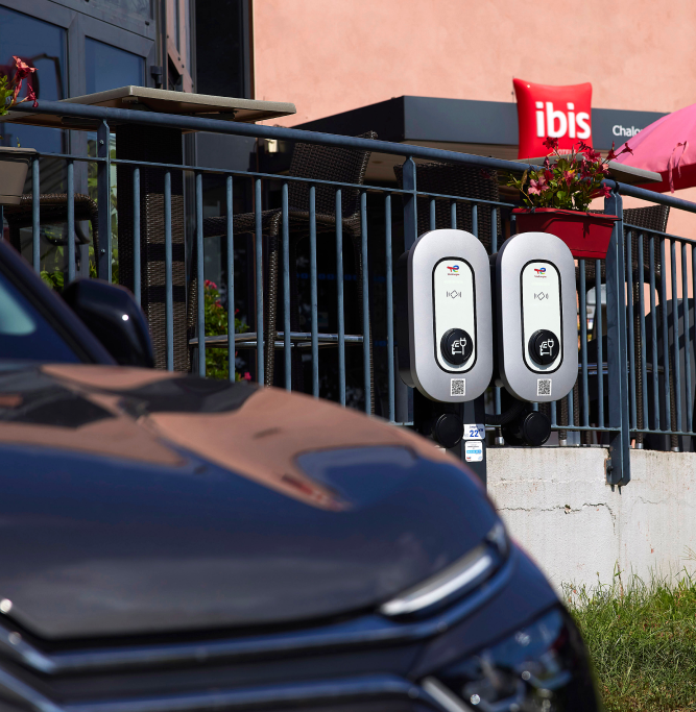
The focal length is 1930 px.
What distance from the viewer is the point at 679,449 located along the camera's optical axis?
10.9m

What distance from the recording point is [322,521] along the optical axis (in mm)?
2123

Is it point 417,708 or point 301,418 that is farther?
point 301,418

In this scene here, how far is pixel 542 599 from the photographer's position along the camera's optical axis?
2.35 metres

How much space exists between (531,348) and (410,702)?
5.11 meters

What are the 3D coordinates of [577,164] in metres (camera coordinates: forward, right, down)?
(8.73, 1.04, -0.87)

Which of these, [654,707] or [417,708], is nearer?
[417,708]

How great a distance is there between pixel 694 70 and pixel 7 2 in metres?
13.5

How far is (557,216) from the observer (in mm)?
8133

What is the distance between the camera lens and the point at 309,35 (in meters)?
19.8

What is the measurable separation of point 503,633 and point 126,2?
40.9 feet

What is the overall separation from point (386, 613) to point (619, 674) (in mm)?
4721

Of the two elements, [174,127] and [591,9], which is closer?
[174,127]

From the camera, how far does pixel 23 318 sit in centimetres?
344

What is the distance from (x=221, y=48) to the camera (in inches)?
764

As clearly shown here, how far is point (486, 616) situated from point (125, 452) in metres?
0.46

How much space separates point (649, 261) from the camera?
10.3 meters

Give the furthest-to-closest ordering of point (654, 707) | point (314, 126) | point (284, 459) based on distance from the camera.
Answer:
point (314, 126) → point (654, 707) → point (284, 459)

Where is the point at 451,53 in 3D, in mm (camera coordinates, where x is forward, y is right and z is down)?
(21203, 1134, -3321)

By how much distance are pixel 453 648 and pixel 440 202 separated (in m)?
7.17

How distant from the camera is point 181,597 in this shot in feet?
6.27

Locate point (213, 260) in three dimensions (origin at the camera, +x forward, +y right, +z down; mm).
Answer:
(18578, -1294, -923)

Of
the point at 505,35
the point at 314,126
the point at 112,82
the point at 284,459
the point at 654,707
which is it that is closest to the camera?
the point at 284,459
